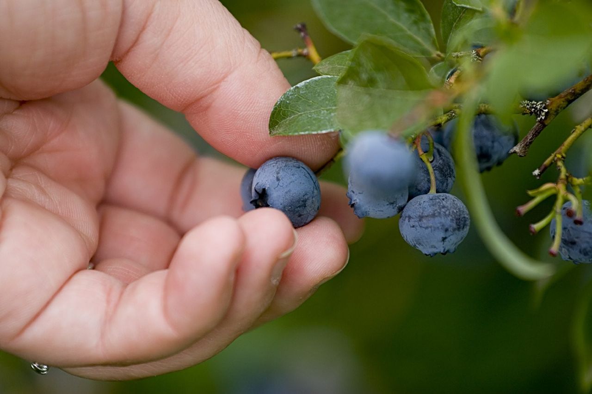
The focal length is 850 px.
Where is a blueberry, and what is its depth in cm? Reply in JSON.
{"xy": [486, 139], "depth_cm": 17.6}
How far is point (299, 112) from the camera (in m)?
0.155
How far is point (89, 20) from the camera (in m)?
0.184
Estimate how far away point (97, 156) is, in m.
0.221
